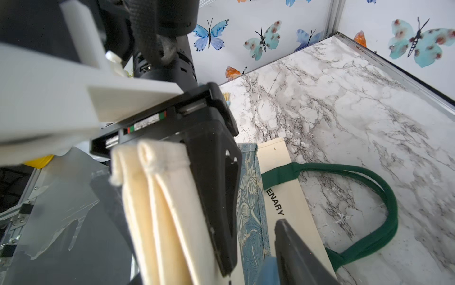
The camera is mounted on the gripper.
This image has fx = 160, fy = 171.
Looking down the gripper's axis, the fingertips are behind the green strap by 24.8 cm.
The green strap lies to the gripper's right.
